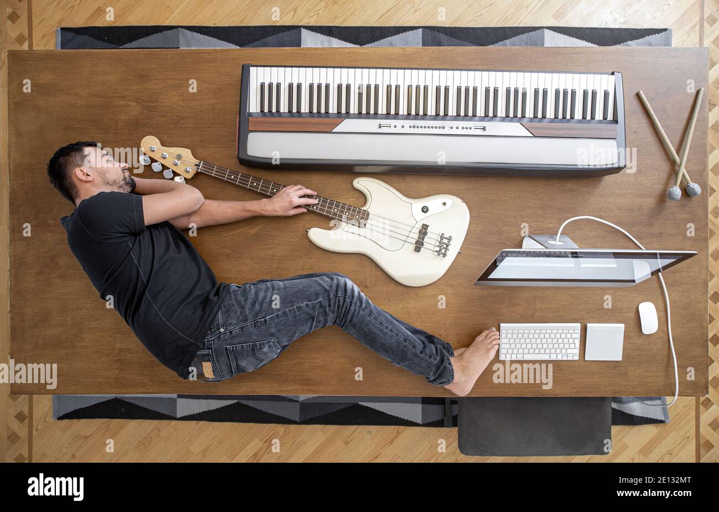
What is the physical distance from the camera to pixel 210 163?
132 centimetres

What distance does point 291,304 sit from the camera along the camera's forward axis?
4.07ft

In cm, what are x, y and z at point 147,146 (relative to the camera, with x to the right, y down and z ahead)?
(-68, -35, 130)

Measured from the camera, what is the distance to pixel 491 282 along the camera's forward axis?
4.20 feet

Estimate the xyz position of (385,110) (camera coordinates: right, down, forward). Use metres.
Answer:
(0.08, -0.46, 1.27)

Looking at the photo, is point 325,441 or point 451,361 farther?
point 325,441

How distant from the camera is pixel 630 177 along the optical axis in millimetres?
1309

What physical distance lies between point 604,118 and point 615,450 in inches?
58.6

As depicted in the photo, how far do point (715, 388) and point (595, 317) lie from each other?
1.11 metres

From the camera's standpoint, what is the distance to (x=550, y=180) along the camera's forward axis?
132cm

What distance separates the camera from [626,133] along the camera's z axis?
1305 millimetres

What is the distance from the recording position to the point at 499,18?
1876 millimetres

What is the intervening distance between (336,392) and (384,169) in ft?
2.37

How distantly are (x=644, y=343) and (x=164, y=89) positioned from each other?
176cm

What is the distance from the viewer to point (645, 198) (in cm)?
131

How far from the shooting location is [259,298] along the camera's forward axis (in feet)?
4.10

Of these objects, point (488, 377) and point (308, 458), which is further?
point (308, 458)

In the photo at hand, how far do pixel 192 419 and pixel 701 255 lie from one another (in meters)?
2.09

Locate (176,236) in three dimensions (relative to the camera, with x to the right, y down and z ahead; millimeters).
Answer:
(-586, -62, 1288)

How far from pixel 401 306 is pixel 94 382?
1020 millimetres

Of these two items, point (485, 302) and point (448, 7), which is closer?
point (485, 302)
